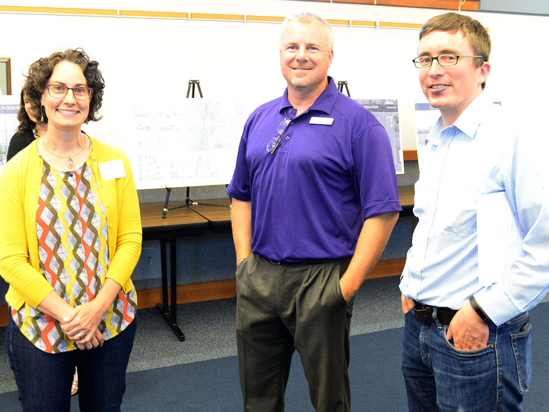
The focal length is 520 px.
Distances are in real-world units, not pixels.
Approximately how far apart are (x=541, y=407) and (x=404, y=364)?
1.44 m

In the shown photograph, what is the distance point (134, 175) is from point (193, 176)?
37cm

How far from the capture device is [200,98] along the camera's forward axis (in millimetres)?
3547

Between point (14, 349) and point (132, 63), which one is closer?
point (14, 349)

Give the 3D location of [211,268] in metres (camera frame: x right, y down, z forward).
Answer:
(-0.48, 0.48, 4.02)

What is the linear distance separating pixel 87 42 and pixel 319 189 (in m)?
2.61

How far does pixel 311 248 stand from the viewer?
1.60m

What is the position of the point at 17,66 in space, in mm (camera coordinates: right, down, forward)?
(-1648, -896, 3385)

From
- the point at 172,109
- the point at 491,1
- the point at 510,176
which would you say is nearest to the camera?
the point at 510,176

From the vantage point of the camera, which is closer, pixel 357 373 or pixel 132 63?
pixel 357 373

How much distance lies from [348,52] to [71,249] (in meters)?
3.33

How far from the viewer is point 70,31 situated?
3485mm

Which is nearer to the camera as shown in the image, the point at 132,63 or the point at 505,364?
the point at 505,364

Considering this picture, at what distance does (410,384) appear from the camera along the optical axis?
1365mm

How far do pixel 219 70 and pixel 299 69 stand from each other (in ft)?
7.95

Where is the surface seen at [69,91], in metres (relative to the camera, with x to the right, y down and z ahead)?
(-0.58, -0.33, 1.51)

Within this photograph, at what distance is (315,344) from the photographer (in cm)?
162

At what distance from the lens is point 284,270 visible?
1.63 m

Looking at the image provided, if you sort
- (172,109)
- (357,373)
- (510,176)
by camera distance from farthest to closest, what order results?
(172,109)
(357,373)
(510,176)

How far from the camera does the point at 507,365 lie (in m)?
1.14

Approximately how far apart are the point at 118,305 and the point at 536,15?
506 centimetres

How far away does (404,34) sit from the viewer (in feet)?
14.6

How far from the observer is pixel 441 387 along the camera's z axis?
3.99ft
